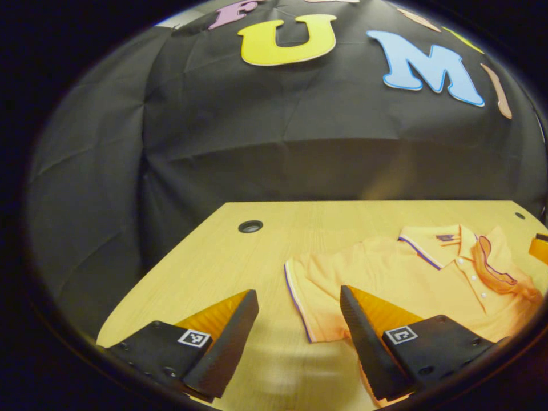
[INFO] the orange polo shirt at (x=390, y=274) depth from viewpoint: 22.9 cm
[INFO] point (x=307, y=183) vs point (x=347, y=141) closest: Point (x=347, y=141)
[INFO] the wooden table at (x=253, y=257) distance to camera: 34.2 cm
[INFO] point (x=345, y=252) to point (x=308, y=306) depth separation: 9.8 cm
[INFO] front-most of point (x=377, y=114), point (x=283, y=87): Point (x=377, y=114)
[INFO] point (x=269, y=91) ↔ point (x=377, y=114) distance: 31.8 cm
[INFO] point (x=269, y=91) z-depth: 45.0 cm
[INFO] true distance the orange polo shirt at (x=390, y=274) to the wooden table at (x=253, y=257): 25.2 cm
